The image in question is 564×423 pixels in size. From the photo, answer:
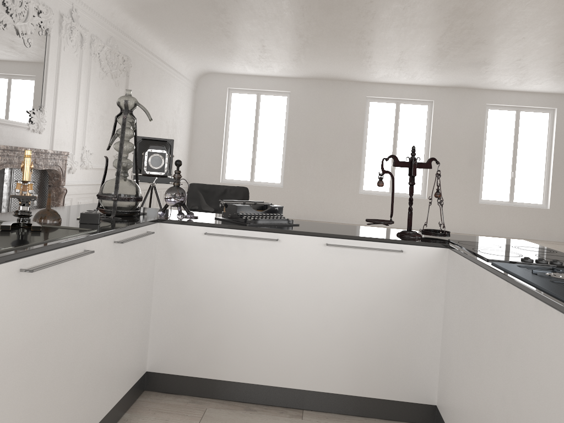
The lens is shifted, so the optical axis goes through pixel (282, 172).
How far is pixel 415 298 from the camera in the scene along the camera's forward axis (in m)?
2.38

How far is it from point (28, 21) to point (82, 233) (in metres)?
5.23

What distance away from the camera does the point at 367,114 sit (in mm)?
13207

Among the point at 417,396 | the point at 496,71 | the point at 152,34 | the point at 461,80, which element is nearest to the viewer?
the point at 417,396

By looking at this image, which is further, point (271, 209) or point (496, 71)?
point (496, 71)

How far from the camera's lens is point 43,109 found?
638 cm

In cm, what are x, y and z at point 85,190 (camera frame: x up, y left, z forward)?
(-28, 310, 766)

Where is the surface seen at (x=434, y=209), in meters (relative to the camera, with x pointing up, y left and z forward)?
(-0.97, -4.05, 12.89)

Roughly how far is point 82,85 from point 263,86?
6.56 m

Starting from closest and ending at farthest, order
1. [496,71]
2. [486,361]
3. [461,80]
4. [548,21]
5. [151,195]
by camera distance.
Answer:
[486,361] → [151,195] → [548,21] → [496,71] → [461,80]

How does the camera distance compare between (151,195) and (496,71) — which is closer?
(151,195)

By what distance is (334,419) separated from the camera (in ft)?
7.70

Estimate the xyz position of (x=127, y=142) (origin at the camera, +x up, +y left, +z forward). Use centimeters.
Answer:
(16, 80, 251)

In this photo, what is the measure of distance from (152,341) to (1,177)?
173 inches

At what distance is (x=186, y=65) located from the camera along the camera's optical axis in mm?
12099

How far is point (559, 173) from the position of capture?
41.4 feet

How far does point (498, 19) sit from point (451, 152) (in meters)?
5.79

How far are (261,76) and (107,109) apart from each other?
5842 millimetres

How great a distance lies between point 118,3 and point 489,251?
24.5 ft

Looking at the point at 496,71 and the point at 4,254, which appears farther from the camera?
the point at 496,71

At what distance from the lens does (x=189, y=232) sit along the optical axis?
2.48m

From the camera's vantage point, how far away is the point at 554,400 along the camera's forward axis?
1231 mm

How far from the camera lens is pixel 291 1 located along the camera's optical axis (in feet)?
24.5
